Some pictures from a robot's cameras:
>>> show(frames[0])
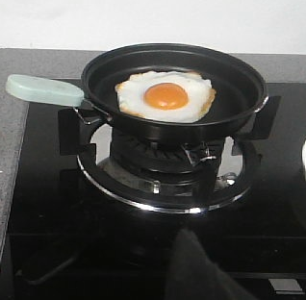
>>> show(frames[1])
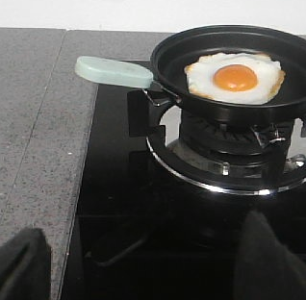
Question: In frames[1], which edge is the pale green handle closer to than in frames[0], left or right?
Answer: Right.

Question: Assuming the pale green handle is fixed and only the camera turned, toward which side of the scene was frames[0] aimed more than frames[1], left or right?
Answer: Right.

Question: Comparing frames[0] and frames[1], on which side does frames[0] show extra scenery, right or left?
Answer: Right.

